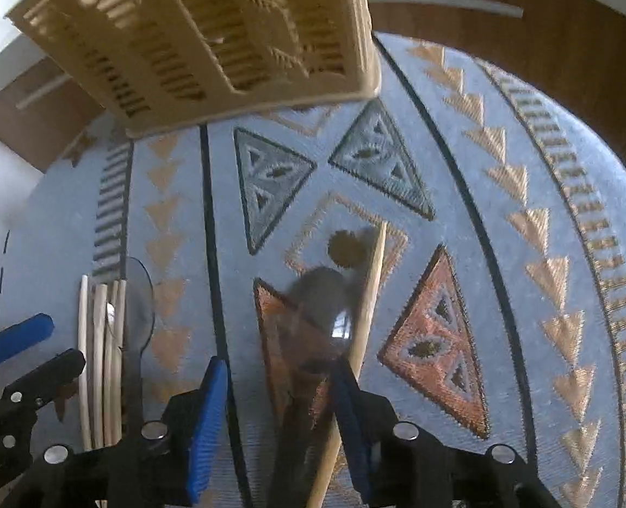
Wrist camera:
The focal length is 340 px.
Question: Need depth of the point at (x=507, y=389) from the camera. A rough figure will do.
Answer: It's roughly 12 centimetres from the lens.

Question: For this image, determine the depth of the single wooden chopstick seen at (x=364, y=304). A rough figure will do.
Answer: Roughly 14 centimetres from the viewpoint.

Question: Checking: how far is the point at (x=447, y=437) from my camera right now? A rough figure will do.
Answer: 12 centimetres from the camera.

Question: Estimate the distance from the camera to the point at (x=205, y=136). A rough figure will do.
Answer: Looks like 20 centimetres.

